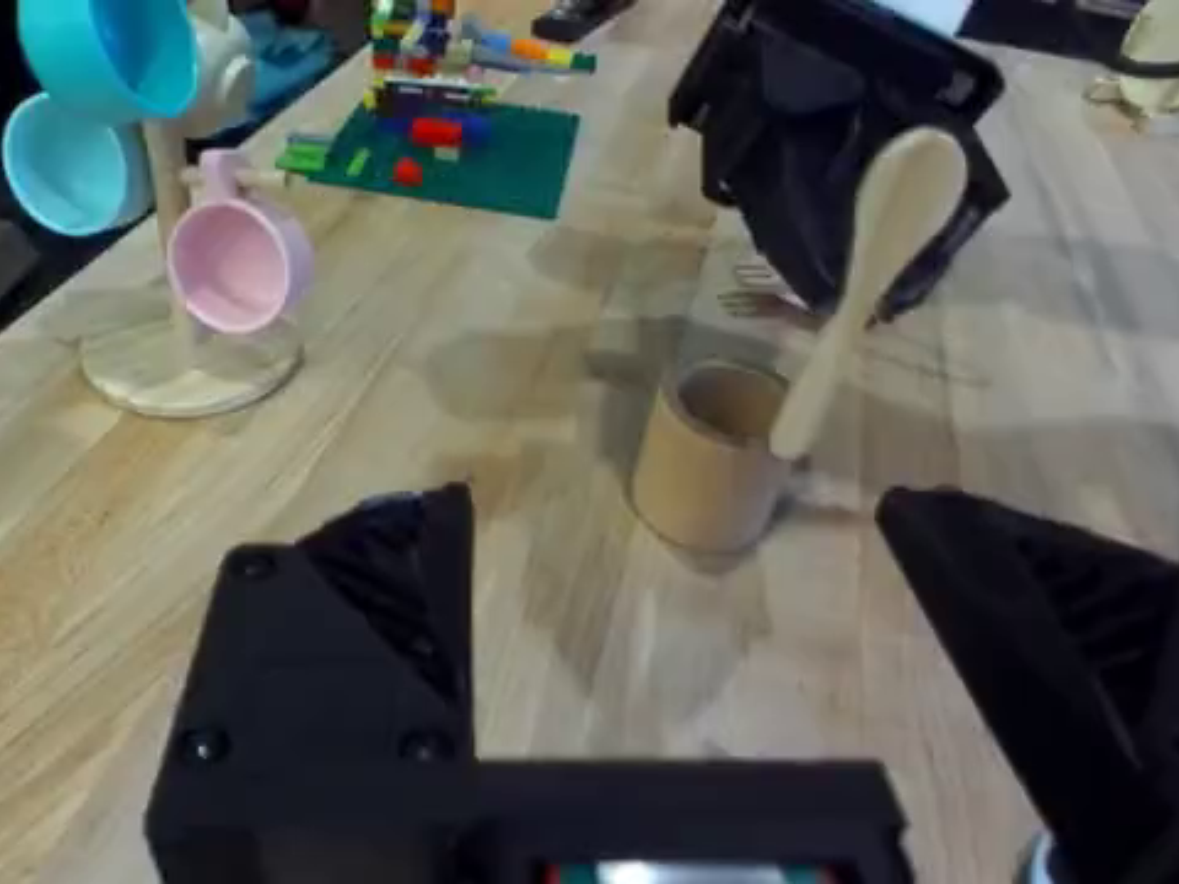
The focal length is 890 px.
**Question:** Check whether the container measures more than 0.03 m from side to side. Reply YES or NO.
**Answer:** YES

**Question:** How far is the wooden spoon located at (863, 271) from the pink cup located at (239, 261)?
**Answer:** 0.245 m

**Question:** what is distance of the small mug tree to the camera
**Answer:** 0.368 m

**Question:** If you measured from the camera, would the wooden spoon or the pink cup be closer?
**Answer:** the wooden spoon

